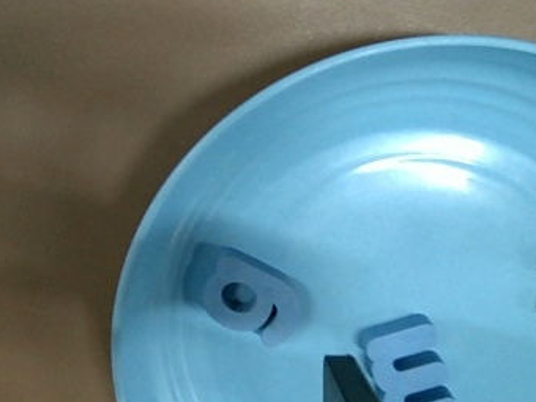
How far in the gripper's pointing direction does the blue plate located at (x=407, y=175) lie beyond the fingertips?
3.6 cm more.
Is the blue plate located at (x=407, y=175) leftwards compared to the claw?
No.
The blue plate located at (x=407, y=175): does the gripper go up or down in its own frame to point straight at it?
It's up in the gripper's frame.
